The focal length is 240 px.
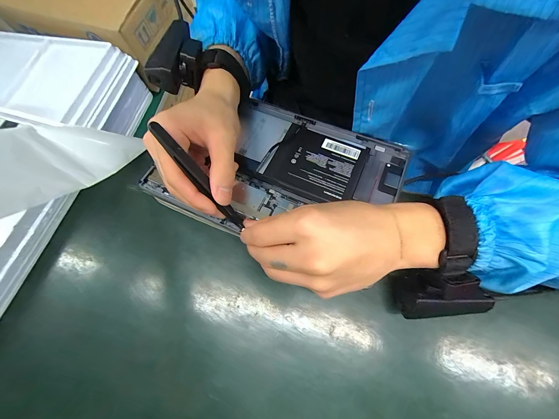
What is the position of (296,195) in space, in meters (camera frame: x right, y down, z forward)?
(0.018, -0.015, 0.260)

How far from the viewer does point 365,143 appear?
0.950 feet

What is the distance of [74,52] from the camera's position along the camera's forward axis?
1.945 ft

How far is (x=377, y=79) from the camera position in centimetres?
21.4

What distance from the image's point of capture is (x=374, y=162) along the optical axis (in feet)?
0.912

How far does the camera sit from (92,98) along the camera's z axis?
0.469 meters

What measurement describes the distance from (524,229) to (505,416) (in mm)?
168

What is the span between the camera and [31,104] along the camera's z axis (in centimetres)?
50.4

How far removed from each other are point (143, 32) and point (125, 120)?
0.646 feet

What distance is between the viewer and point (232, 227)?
0.244m

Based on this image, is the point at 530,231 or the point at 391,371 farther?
the point at 391,371

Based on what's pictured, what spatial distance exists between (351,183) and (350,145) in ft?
0.169

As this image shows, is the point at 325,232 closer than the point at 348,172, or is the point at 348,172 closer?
the point at 325,232

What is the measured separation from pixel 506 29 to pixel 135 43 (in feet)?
2.097

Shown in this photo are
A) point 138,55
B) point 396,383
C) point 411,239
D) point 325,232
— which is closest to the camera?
point 325,232

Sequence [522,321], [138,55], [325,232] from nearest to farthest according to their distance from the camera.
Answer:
1. [325,232]
2. [522,321]
3. [138,55]

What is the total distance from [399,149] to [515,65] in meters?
0.124

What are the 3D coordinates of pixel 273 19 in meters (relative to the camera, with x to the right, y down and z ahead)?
(-0.006, -0.186, 0.238)

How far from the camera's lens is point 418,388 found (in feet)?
0.720

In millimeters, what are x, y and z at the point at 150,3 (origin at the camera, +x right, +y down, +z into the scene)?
(-287, -458, 543)

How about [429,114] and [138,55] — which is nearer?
[429,114]

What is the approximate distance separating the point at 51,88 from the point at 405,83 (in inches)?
28.22

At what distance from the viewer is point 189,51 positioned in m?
0.248
